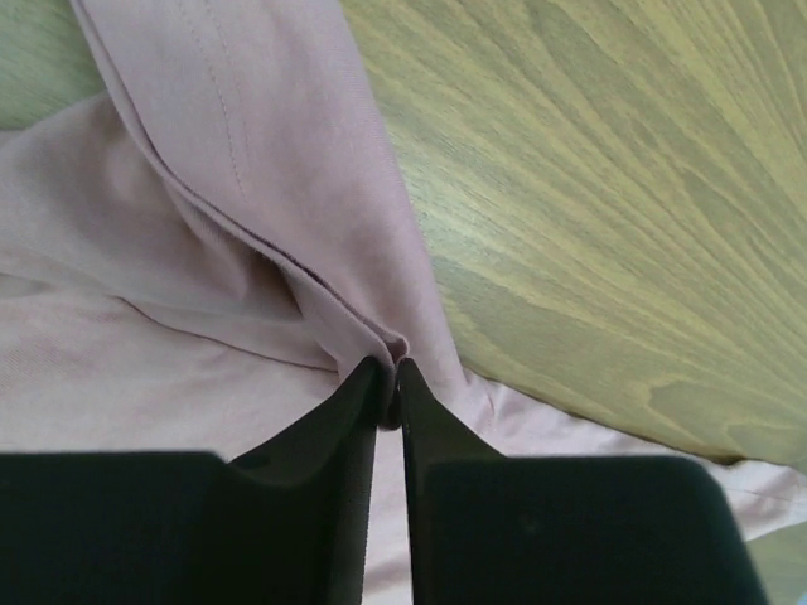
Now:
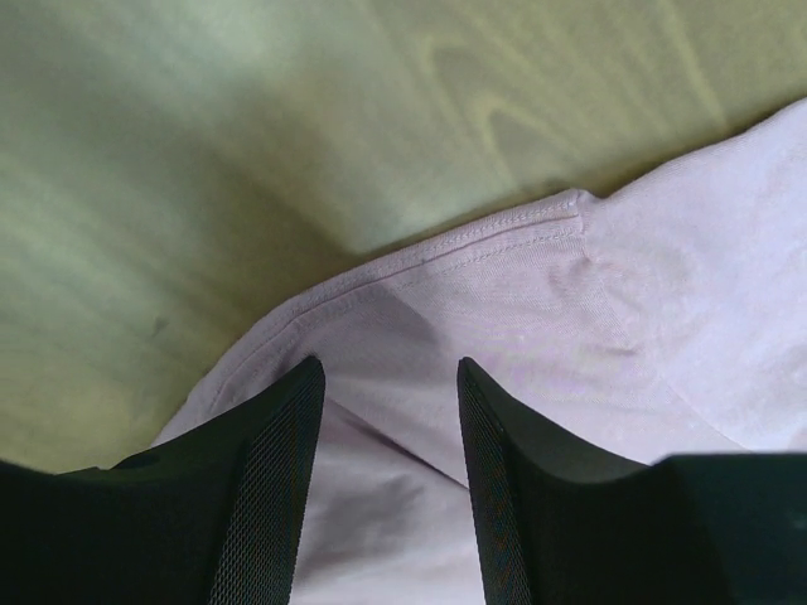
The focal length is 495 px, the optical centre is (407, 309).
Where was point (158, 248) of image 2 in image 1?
out of view
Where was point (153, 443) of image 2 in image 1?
on the gripper
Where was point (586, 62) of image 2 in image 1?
out of view
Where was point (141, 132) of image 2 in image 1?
out of view
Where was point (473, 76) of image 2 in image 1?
out of view
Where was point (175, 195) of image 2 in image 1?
out of view
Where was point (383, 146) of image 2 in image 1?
out of view
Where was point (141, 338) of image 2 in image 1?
out of view
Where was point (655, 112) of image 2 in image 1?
out of view
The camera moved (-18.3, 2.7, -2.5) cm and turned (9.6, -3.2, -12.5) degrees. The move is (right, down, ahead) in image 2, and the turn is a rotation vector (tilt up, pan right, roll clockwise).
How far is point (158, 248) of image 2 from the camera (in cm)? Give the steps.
In image 1: out of view, so can't triangulate
Estimated depth ≈ 12.9 cm
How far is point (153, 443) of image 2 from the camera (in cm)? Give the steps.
In image 1: it moves with the camera, so can't triangulate
Estimated depth ≈ 8.4 cm
